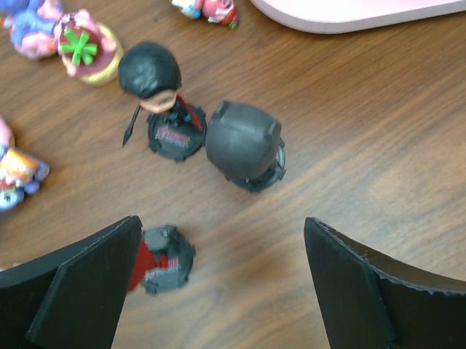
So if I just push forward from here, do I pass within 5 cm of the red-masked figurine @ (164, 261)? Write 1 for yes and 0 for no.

0

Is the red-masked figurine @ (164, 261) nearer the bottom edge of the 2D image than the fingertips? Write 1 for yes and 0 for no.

1.

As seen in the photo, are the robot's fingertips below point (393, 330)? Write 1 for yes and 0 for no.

0.

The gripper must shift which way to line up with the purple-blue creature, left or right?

Left.

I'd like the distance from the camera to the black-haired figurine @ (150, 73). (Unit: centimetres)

Approximately 17.2 cm.

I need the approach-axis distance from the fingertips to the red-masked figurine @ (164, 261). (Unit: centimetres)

Approximately 2.4 cm.

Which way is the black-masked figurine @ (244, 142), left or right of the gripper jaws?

Right.

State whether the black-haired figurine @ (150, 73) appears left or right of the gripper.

Left.

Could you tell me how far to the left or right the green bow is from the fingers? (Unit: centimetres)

11.4 cm to the left.

